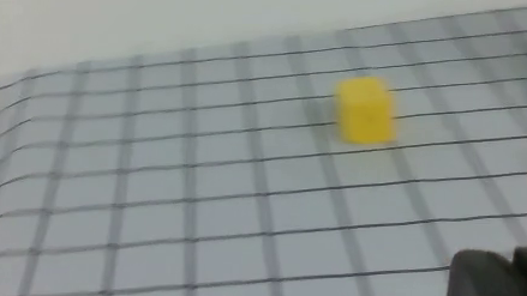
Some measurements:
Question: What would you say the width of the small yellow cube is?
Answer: 3.9 cm

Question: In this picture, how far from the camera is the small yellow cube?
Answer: 50.6 cm

